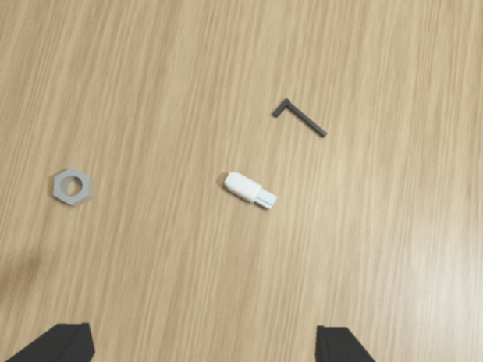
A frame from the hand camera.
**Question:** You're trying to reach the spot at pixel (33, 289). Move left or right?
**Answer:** left

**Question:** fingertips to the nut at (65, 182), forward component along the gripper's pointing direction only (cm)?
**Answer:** about 21.4 cm

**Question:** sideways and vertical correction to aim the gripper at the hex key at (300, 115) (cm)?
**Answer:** right: 4.0 cm, up: 1.0 cm

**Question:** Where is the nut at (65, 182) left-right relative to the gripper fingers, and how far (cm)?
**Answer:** left: 14.8 cm

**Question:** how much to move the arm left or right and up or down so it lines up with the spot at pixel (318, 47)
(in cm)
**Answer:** right: 5.8 cm, up: 6.3 cm

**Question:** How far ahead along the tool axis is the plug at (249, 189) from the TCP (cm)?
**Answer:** about 21.9 cm

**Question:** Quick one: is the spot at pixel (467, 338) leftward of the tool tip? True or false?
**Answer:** false

